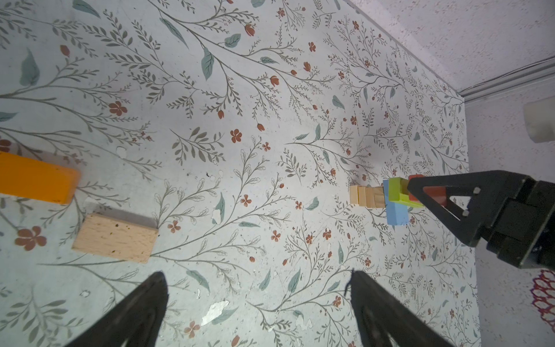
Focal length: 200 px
the plain wood block @ <110, 237> lateral displacement from the fingertips - 13 cm to the left
the orange bar @ <31, 178> in-plane fingertip correction - 18 cm to the left, 1 cm up
L/R offset from the jaws to the light blue rectangular block @ <396, 210> - 19 cm to the right
the lime green block @ <397, 183> left or right of hand - right
gripper approach distance the lime green block @ <397, 183> - 16 cm
